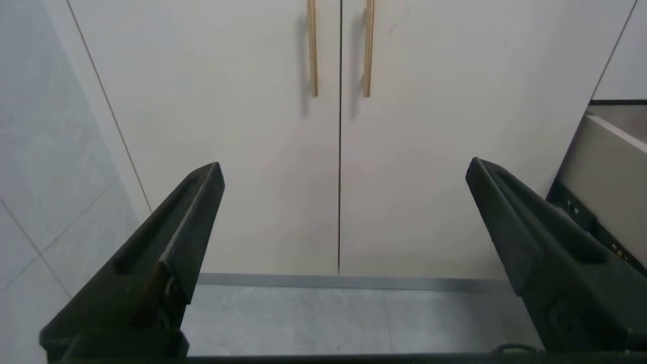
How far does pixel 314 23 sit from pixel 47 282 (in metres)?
0.553

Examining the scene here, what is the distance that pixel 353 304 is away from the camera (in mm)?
871

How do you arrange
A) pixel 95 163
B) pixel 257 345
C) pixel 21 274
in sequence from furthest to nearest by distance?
pixel 257 345
pixel 95 163
pixel 21 274

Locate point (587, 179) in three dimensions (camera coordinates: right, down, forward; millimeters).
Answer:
(448, -11, 545)

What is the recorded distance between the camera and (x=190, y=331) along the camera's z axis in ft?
2.700

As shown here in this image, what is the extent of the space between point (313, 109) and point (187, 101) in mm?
216

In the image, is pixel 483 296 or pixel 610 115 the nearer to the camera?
pixel 610 115

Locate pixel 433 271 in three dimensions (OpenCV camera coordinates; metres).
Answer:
(0.262, 0.205, 0.778)

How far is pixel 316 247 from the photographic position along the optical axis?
746 millimetres

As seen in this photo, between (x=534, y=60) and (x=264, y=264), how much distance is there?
2.195ft

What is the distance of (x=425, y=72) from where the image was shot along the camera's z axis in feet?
1.650

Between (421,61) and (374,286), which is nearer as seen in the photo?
(421,61)

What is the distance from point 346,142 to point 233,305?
0.575m

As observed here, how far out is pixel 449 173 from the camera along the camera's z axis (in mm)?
611

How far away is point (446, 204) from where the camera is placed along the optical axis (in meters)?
0.655

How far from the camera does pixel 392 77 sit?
509 millimetres

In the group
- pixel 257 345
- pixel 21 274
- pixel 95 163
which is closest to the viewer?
pixel 21 274

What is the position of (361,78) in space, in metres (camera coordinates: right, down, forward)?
(0.060, -0.169, 0.514)

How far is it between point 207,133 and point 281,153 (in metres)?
0.136

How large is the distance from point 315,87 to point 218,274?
0.556 meters

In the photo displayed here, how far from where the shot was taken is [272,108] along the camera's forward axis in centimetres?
55.3

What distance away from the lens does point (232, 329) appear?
82.8cm

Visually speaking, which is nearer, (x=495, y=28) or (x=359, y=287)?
(x=495, y=28)
